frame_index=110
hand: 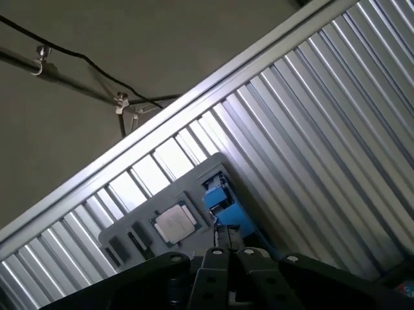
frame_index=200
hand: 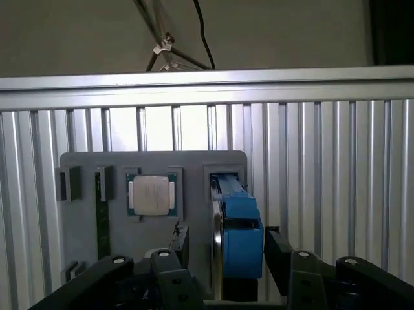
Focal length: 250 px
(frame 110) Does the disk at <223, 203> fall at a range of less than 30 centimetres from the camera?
Yes
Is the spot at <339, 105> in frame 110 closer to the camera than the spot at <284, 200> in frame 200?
No
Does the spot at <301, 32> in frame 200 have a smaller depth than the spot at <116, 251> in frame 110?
No
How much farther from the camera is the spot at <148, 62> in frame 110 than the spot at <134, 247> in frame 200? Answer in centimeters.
84.1 centimetres
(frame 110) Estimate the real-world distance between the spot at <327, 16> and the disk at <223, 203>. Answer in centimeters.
30.8 centimetres
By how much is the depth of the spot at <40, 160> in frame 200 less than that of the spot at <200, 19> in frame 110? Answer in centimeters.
83.4 centimetres
